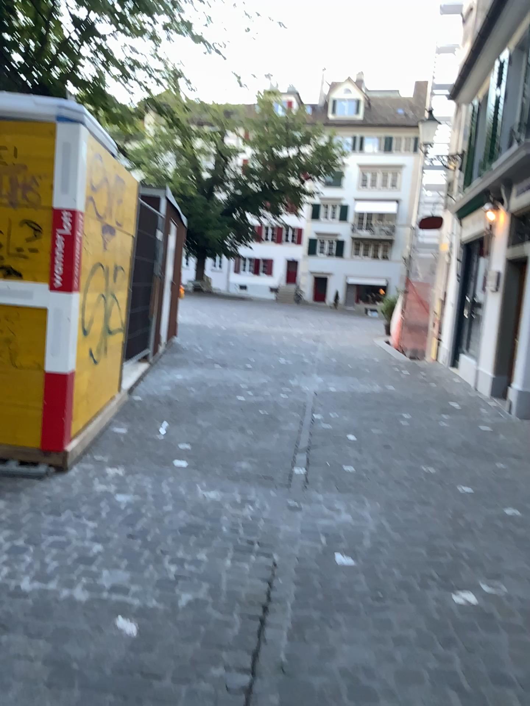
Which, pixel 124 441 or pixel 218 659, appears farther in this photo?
pixel 124 441

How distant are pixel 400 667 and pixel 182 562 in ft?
3.50

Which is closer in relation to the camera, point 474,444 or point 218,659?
point 218,659

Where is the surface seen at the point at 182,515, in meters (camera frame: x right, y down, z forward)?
(-0.46, 0.95, 3.28)

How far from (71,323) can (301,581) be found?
7.22 ft

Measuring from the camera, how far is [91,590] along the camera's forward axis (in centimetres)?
238

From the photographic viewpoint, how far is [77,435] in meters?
4.14

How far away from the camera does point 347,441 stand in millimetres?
4828

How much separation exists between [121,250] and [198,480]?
6.40ft

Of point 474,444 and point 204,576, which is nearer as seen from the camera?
point 204,576

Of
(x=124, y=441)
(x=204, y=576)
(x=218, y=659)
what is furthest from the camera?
(x=124, y=441)

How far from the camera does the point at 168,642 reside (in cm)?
209

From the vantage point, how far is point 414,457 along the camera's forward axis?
4379 millimetres

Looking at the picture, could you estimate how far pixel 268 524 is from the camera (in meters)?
3.16

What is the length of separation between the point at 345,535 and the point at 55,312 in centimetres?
218

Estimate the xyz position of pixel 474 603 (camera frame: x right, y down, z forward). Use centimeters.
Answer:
(89, 109, 248)

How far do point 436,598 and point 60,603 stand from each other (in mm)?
1543

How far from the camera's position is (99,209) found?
4523 millimetres

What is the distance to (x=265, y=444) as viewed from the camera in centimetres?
494

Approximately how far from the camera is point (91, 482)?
3.67 m

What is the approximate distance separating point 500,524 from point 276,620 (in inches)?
62.1

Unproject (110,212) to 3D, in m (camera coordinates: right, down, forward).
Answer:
(-1.19, -1.03, 4.55)

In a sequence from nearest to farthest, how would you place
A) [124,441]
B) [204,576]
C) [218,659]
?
[218,659], [204,576], [124,441]
